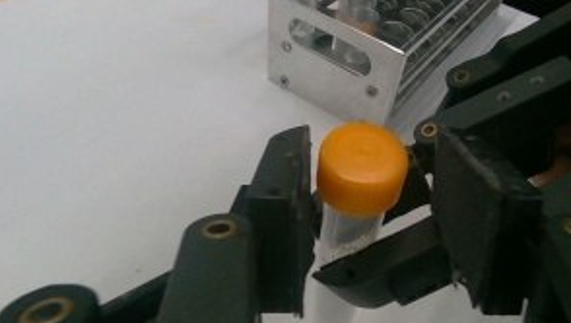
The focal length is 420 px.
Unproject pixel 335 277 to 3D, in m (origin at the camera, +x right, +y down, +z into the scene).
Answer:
(0.015, 0.034, 0.122)

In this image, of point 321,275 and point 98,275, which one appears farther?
point 98,275

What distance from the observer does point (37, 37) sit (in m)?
0.351

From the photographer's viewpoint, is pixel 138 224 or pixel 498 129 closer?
pixel 498 129

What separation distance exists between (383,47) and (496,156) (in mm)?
176

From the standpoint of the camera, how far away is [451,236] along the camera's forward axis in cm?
8.6

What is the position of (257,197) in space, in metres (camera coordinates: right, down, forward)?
(-0.005, 0.006, 0.077)

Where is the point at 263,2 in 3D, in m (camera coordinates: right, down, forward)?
(-0.020, -0.151, 0.404)

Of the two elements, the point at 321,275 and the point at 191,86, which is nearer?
the point at 321,275

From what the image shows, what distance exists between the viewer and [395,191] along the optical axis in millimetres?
95

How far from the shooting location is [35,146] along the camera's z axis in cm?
27.7

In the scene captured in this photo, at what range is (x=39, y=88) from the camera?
0.312 metres

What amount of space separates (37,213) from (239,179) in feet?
0.361

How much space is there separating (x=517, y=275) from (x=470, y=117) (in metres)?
0.064

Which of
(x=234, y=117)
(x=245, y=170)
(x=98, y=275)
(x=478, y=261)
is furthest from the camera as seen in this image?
(x=234, y=117)

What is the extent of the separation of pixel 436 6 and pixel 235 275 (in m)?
0.261

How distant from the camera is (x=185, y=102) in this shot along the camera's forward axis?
309 mm

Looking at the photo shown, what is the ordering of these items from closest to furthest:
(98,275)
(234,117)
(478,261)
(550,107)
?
(478,261)
(550,107)
(98,275)
(234,117)

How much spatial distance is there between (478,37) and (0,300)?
0.400 metres

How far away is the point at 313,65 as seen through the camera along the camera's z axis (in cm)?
28.7

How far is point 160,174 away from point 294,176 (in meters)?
0.197

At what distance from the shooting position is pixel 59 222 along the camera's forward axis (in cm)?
24.2

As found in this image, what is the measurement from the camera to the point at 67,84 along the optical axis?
316 millimetres
